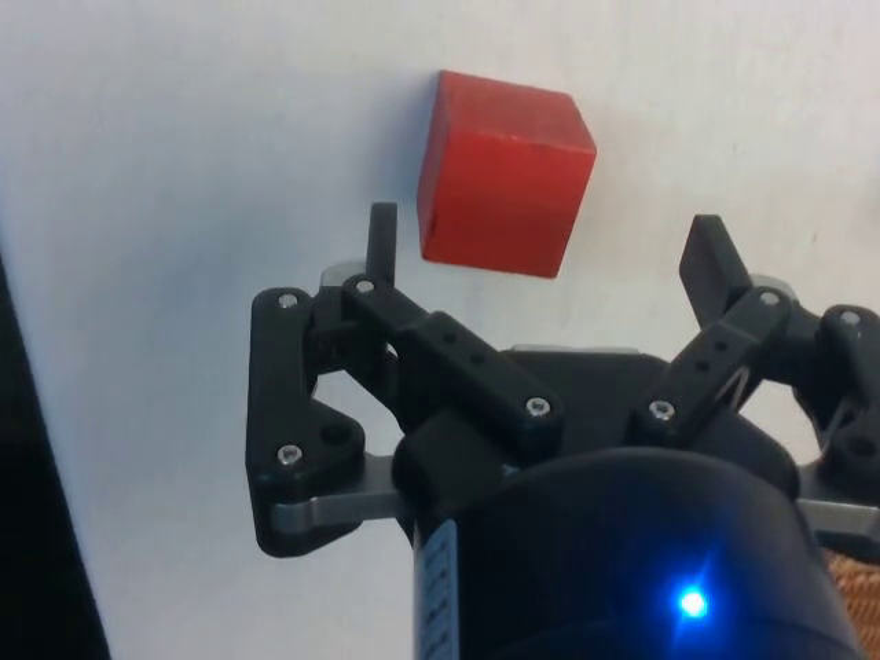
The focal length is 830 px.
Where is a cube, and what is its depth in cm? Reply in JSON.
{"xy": [505, 173], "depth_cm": 26.7}
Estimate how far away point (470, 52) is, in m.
0.30
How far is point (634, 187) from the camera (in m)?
0.33
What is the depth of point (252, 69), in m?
0.30
